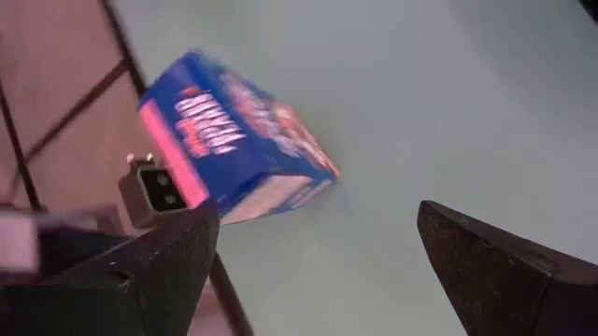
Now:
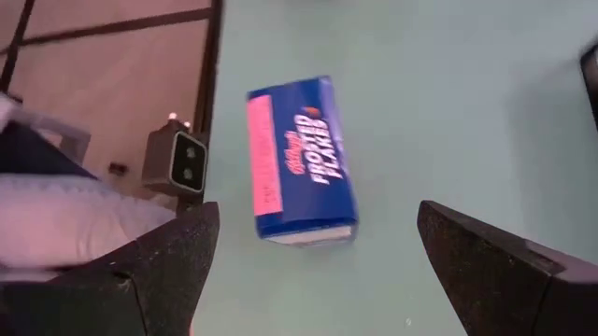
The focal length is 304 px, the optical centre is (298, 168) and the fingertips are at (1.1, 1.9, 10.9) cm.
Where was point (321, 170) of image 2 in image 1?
[223, 140]
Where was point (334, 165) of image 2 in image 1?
[233, 129]
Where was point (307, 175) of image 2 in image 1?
[211, 151]
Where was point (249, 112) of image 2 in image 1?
[144, 121]
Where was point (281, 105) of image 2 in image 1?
[165, 99]
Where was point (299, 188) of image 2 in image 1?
[213, 166]
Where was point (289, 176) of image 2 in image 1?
[199, 161]
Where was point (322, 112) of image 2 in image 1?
[205, 84]
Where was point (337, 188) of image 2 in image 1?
[246, 147]
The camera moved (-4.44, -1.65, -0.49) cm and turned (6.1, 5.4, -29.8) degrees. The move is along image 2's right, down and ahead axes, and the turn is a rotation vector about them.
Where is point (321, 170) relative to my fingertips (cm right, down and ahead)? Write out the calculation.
In image 1: (223, 140)
Lens distortion: small
With the camera's turn undone = (223, 140) rotated by (-6.1, -5.4, 29.8) degrees = (210, 129)
Disparity in x = 210 - 321 = -111 px
Pixels from centre = 210 - 298 = -88 px
Depth = (focal length * move right - pixels from centre * move ahead) / disparity = (304 * (-4.44) - (-88) * (-0.49)) / (-111) = (-1349.76 - 43.12) / (-111) = -1392.88 / (-111) = 12.5 cm
Right of the camera = (x - centre x) * depth / focal length = (321 - 298) * 12.5 / 304 = 0.9 cm
Down from the camera = (y - centre y) * depth / focal length = (170 - 168) * 12.5 / 304 = 0.1 cm
Offset = (right, down, depth) - fingertips = (0.9, 0.1, 12.5) - (1.1, 1.9, 10.9) = (-0.2, -1.8, 1.6) cm
Between the fingers? no
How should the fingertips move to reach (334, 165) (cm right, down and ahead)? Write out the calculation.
In image 1: (233, 129)
Lens distortion: small
With the camera's turn undone = (233, 129) rotated by (-6.1, -5.4, 29.8) degrees = (225, 125)
Disparity in x = 225 - 334 = -109 px
Pixels from centre = 225 - 298 = -73 px
Depth = (focal length * move right - pixels from centre * move ahead) / disparity = (304 * (-4.44) - (-73) * (-0.49)) / (-109) = (-1349.76 - 35.77) / (-109) = -1385.53 / (-109) = 12.7 cm
Right of the camera = (x - centre x) * depth / focal length = (334 - 298) * 12.7 / 304 = 1.5 cm
Down from the camera = (y - centre y) * depth / focal length = (165 - 168) * 12.7 / 304 = -0.1 cm
Offset = (right, down, depth) - fingertips = (1.5, -0.1, 12.7) - (1.1, 1.9, 10.9) = (0.4, -2.0, 1.8) cm
Between the fingers? no
